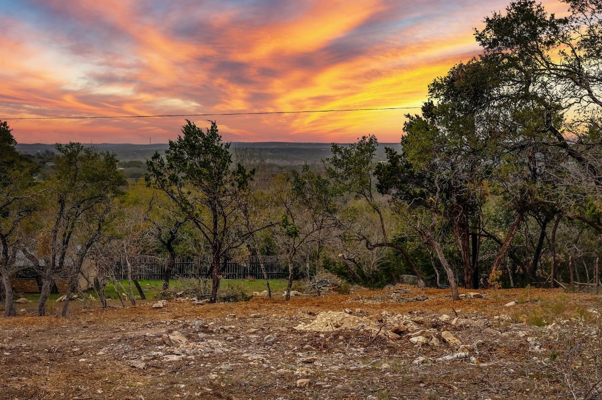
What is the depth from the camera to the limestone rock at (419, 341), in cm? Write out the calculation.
Edge pixels: (410, 342), (428, 339)
Actual span across the line of sight ≈ 29.8 cm
Span in the image = sqrt((428 - 410)^2 + (342 - 339)^2) = 18 px
Focal length ≈ 490 px
Distance from the camera = focal length * actual span / span in the image = 490 * 29.8 / 18 = 811.2 cm
